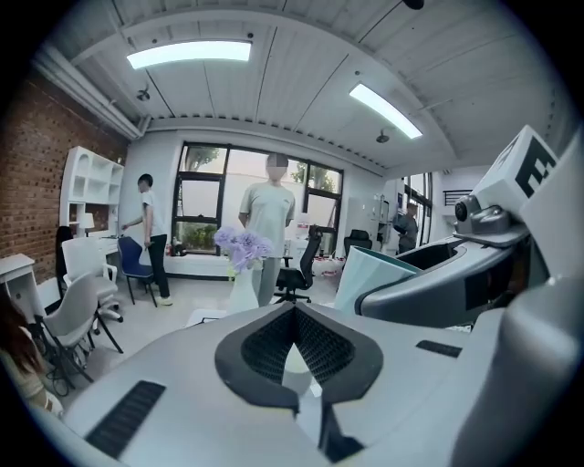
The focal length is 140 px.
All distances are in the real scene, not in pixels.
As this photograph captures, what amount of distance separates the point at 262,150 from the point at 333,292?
3.041 m

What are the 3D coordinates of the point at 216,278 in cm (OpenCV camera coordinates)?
(-135.3, 76.5, 226.1)

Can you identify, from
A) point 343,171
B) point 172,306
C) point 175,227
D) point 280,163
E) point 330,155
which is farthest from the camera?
point 343,171

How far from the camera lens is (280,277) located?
1.536m

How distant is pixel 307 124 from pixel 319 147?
543 mm

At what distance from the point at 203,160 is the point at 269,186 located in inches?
84.99

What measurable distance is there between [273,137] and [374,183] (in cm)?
269.9

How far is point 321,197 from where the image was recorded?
3041 millimetres

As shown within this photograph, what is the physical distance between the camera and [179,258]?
200.3 cm

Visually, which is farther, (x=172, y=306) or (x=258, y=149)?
(x=258, y=149)

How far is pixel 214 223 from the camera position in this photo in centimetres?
243.3

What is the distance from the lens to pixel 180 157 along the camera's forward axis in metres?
1.985

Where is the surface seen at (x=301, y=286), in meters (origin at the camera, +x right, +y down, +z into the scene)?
(0.122, 0.618, 1.626)

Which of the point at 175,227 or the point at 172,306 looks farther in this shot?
the point at 175,227

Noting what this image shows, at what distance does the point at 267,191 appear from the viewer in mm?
1089

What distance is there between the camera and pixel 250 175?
2.520m

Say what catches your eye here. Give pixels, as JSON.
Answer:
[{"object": "held cup", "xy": [373, 278]}]

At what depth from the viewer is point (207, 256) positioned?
2322mm
